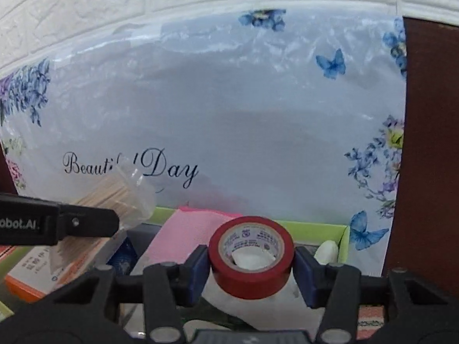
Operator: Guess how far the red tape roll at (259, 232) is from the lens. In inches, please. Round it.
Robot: 5 inches
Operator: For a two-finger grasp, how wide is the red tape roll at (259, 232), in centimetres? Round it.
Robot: 4 centimetres
